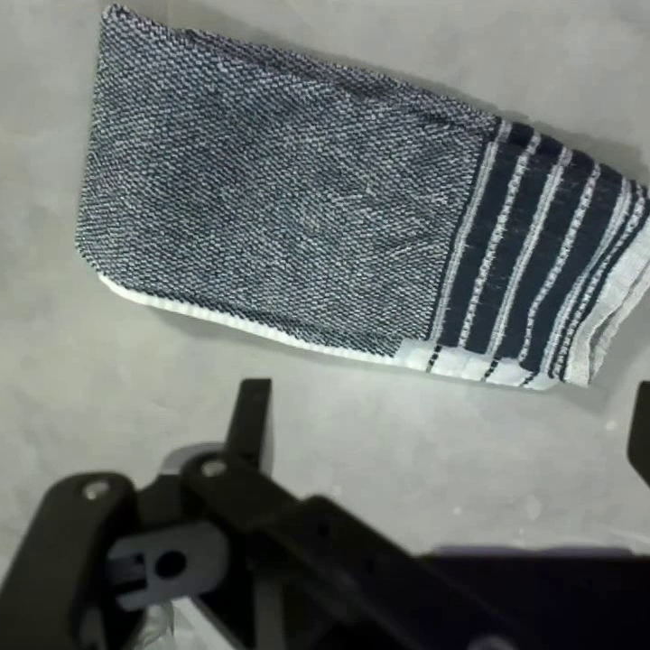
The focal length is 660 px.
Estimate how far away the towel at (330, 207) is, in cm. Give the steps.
Physical size ~ 33.1 cm
Edges: (88, 145), (644, 289)
Size in the image = sqrt((644 - 88)**2 + (289 - 145)**2) = 574 px
Depth = focal length * physical size / size in the image = 660 * 33.1 / 574 = 38.1 cm
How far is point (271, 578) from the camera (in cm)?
9.5
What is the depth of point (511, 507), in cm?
50.9
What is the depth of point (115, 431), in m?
0.487
